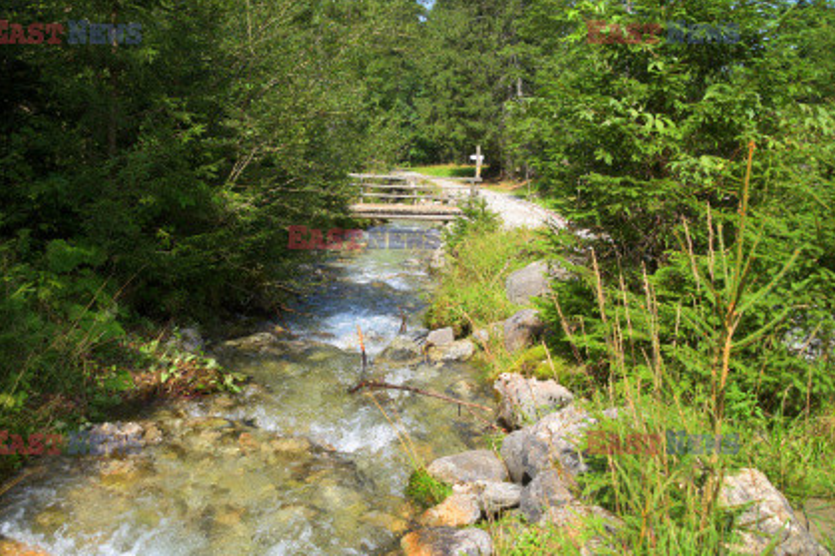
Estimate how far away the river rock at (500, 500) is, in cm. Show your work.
Edges: (477, 497), (521, 497)
True span ≈ 34.0 cm
Span in pixels = 521 - 477 = 44 px
Focal length ≈ 510 px
Distance from the camera = focal length × true span / span in pixels = 510 × 34.0 / 44 = 394.1 cm
